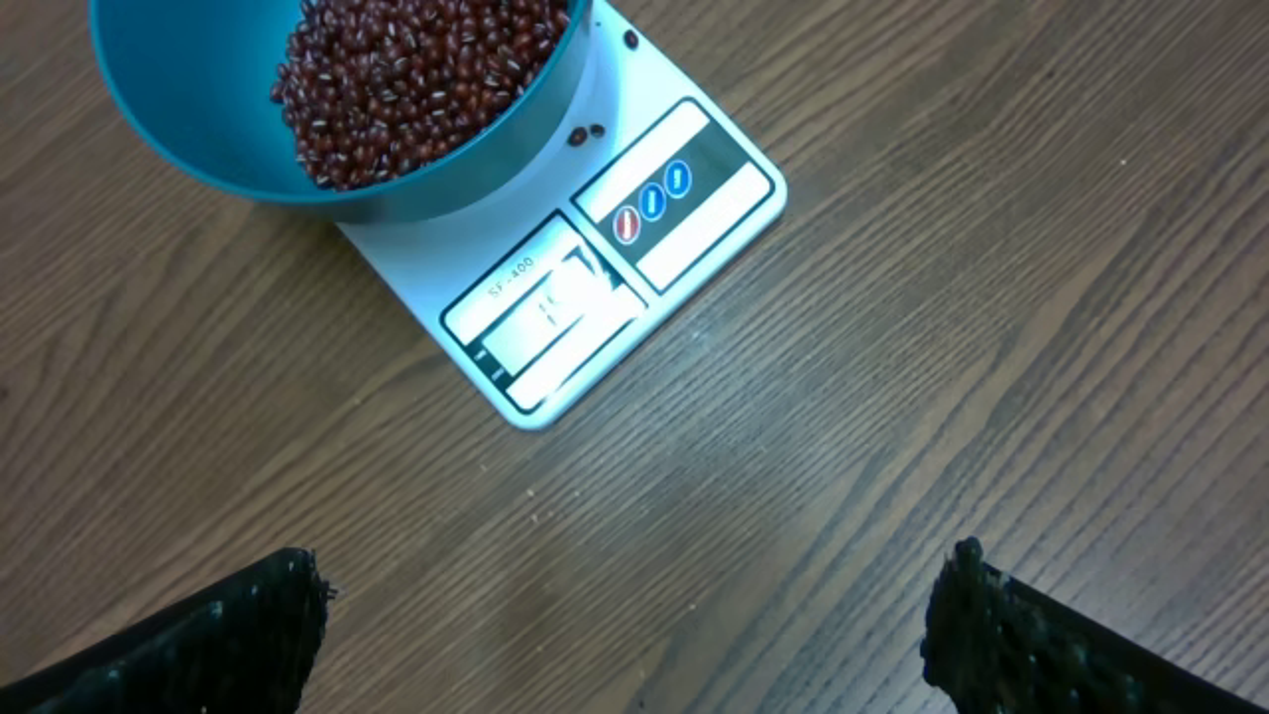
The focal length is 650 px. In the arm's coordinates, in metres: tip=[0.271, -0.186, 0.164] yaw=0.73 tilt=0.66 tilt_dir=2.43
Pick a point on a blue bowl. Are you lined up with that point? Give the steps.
Blue bowl: at (191, 52)
Spot straight below the gripper: (673, 525)
Error right in the picture ≈ -0.173 m
Error up in the picture ≈ 0.168 m
Picture right, in the arm's axes = (cos(yaw), sin(yaw)) = (cos(0.73), sin(0.73)) = (0.745, 0.667)
Picture up, in the arm's axes = (-sin(yaw), cos(yaw)) = (-0.667, 0.745)
Move = error right * picture right + error up * picture up = -0.173 * (0.745, 0.667) + 0.168 * (-0.667, 0.745) = (-0.241, 0.010) m
New position = tip + move = (0.271, -0.186) + (-0.241, 0.010) = (0.030, -0.176) m
Distance to move = sqrt((-0.241)^2 + 0.010^2) = 0.241 m
Lined up (within 0.02 m)? 0.241 >= 0.02, so no
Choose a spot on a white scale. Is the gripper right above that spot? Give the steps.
White scale: at (544, 276)
Spot straight below the gripper: (673, 525)
Error right in the picture ≈ -0.052 m
Error up in the picture ≈ 0.099 m
Picture right, in the arm's axes = (cos(yaw), sin(yaw)) = (cos(0.73), sin(0.73)) = (0.745, 0.667)
Picture up, in the arm's axes = (-sin(yaw), cos(yaw)) = (-0.667, 0.745)
Move = error right * picture right + error up * picture up = -0.052 * (0.745, 0.667) + 0.099 * (-0.667, 0.745) = (-0.105, 0.039) m
New position = tip + move = (0.271, -0.186) + (-0.105, 0.039) = (0.166, -0.147) m
Distance to move = sqrt((-0.105)^2 + 0.039^2) = 0.112 m
Lined up (within 0.02 m)? 0.112 >= 0.02, so no
